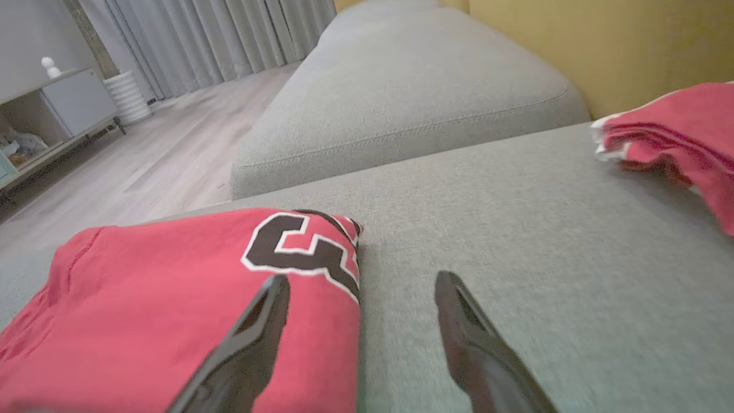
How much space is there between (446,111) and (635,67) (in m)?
0.224

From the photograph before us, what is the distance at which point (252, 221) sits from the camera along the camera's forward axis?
0.624 ft

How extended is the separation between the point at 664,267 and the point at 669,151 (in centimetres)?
6.1

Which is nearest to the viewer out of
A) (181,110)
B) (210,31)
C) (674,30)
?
(674,30)

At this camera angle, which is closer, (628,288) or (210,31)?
(628,288)

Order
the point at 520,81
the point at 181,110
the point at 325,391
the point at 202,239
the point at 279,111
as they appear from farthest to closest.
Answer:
the point at 181,110 > the point at 279,111 > the point at 520,81 > the point at 202,239 > the point at 325,391

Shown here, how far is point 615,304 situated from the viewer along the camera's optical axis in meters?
0.155

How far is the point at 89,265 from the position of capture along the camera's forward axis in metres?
0.205

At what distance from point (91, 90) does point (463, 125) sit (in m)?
2.858

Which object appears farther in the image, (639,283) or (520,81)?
(520,81)

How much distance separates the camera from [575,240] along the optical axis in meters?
0.193

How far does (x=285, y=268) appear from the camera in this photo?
0.159 m

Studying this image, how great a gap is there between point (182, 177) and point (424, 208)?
1584mm

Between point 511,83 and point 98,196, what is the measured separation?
1860mm

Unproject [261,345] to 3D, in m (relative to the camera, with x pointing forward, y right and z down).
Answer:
(0.079, -0.024, 0.032)

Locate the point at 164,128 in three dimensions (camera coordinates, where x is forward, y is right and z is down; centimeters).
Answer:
(250.8, -138.0, -52.8)

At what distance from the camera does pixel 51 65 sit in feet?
7.874

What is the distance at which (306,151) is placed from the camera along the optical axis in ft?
1.782

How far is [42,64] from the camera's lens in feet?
8.043

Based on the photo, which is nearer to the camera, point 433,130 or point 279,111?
point 433,130

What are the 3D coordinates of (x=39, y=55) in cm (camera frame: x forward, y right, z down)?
(245.6, -221.3, -103.0)

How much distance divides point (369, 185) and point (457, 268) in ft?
0.448

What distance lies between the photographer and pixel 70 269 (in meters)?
0.205
